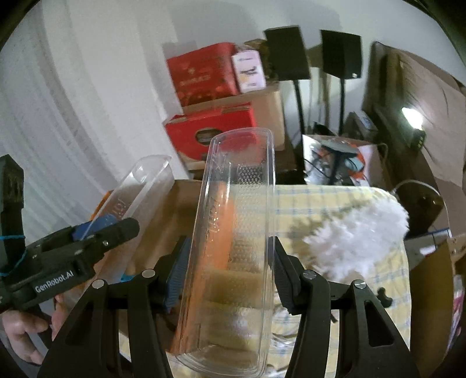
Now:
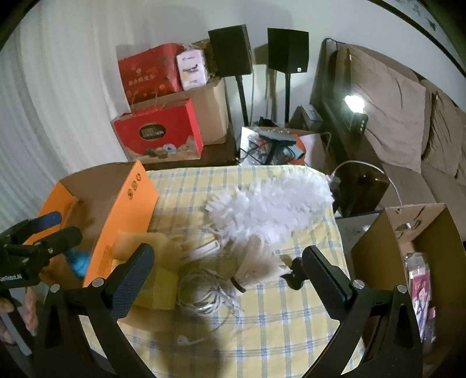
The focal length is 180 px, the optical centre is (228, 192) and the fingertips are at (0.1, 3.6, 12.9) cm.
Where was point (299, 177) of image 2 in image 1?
[387, 209]
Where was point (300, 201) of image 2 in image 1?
[388, 235]
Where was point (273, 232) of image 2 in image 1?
[366, 265]
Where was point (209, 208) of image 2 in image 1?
[308, 241]
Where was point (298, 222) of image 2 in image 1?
[384, 253]
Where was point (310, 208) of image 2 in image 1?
[394, 240]
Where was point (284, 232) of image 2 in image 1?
[372, 263]
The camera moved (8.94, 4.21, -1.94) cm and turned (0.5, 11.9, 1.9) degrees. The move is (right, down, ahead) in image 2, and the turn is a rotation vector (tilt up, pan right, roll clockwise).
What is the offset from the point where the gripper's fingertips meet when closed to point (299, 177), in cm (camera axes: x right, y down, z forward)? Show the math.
In image 1: (387, 209)
Lens distortion: too large to triangulate
Depth by eye ≈ 24.5 cm
Right of the camera ≈ 10.3 cm
Down from the camera ≈ -2.2 cm
From the fingertips = (right, down, depth) - fingertips = (10.3, -2.2, 24.5) - (0.1, 3.6, 12.9) = (10.2, -5.8, 11.6) cm
If I closed now, would that point be between the fingertips? no
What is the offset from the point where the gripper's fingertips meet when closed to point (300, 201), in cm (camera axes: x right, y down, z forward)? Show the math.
In image 1: (388, 235)
Lens distortion: too large to triangulate
Depth by eye ≈ 23.6 cm
Right of the camera ≈ 10.0 cm
Down from the camera ≈ 1.3 cm
From the fingertips = (right, down, depth) - fingertips = (10.0, 1.3, 23.6) - (0.1, 3.6, 12.9) = (9.9, -2.3, 10.7) cm
If I closed now, would that point be between the fingertips? no
